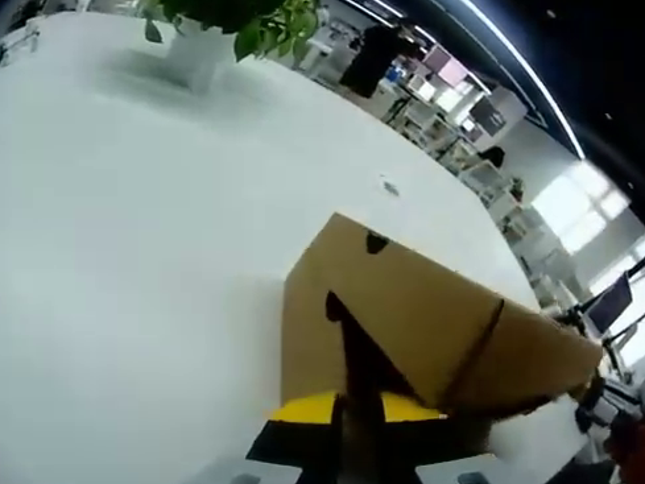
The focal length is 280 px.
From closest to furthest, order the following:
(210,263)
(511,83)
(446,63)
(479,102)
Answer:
(210,263) → (446,63) → (479,102) → (511,83)

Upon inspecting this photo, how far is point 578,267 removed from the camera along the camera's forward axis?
3175 mm

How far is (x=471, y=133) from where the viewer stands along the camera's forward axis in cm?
327.3

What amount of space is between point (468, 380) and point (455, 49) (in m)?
7.055

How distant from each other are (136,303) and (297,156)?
1.130ft

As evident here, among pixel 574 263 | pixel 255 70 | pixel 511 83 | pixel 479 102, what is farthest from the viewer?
pixel 511 83

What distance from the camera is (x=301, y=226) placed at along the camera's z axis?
332 mm

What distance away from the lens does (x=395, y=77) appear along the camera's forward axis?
4771mm

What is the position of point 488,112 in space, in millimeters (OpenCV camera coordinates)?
(2163, -1837, 2990)

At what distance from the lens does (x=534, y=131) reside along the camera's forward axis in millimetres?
4657

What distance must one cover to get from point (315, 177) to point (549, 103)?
573.6 cm

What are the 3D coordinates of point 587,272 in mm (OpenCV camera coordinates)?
(4342, 376, 3004)

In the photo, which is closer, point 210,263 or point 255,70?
point 210,263

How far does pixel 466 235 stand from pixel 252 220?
59.7cm

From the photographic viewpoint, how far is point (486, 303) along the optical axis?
0.234 feet

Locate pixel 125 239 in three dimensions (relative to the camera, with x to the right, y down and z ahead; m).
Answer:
(-0.172, -0.007, 0.198)

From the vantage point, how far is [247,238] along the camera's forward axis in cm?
27.5

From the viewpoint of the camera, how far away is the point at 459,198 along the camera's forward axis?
0.919 m

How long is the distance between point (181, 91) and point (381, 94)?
289.7 centimetres

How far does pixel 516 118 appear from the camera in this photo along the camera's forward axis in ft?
16.243

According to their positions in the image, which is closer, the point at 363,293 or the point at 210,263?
the point at 363,293

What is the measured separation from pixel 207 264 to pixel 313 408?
0.576 ft

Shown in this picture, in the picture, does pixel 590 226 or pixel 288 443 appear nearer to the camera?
pixel 288 443
